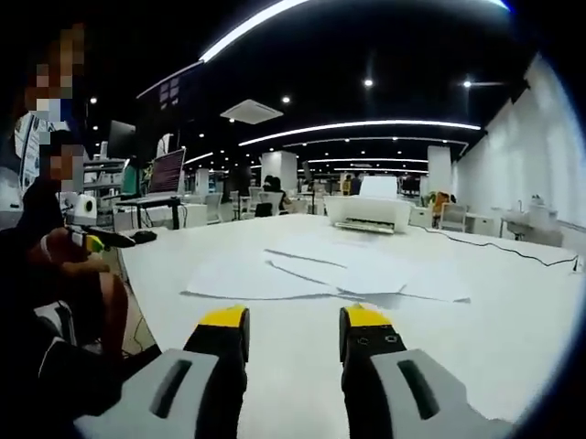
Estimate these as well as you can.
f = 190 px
The spot at (x=428, y=110) vs the spot at (x=289, y=333), which is nearer the lens? -> spot at (x=289, y=333)
Depth comparison between the spot at (x=249, y=114) and the spot at (x=352, y=83): which is farther? -> spot at (x=249, y=114)
Given the spot at (x=372, y=112) and the spot at (x=267, y=326), return the one farther from the camera. -> spot at (x=372, y=112)
what depth is the spot at (x=275, y=202) at
Report lengths in m. A rough figure will do. -> 2.7
What's the 3D distance the spot at (x=267, y=326) to the spot at (x=428, y=110), in m? A rough figure will do. -> 4.7
What's the as-the-crow-flies distance from the spot at (x=275, y=202) to the spot at (x=289, y=333), in m? A rough figure will do. -> 2.5
